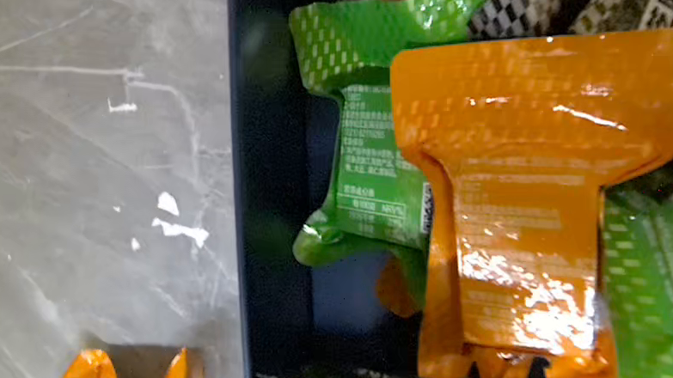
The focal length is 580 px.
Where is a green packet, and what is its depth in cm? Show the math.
Pixel: (370, 215)
Edges: (335, 261), (388, 1)
Span in the image = √((388 - 335)² + (261 - 1)²) = 265 px
Physical span ≈ 7.5 cm
Depth = focal length × physical span / span in the image = 580 × 7.5 / 265 = 16.4 cm
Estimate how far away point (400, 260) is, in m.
0.173
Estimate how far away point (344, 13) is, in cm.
17.0
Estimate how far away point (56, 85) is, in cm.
23.4
